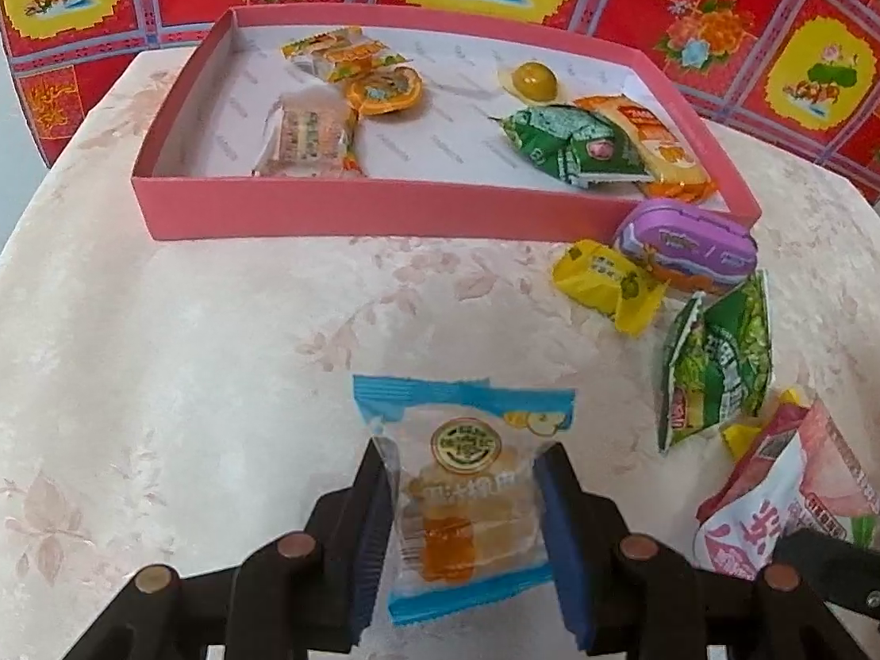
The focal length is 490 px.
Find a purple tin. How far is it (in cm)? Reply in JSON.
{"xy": [687, 243], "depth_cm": 16.6}
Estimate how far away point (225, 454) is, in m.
0.13
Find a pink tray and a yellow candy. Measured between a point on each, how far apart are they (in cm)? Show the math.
Pink tray: at (355, 206), depth ≈ 16.9 cm
Yellow candy: at (604, 282), depth ≈ 17.7 cm
Gap in the image plane ≈ 9.6 cm
Depth gap = 17.7 - 16.9 = 0.8 cm
Distance = sqrt(gap in the image plane^2 + depth gap^2) = sqrt(9.6^2 + 0.8^2) = 9.6 cm
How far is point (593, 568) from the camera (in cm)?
7.5
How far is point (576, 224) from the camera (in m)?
0.19
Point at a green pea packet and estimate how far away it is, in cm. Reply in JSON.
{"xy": [716, 361], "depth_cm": 15.0}
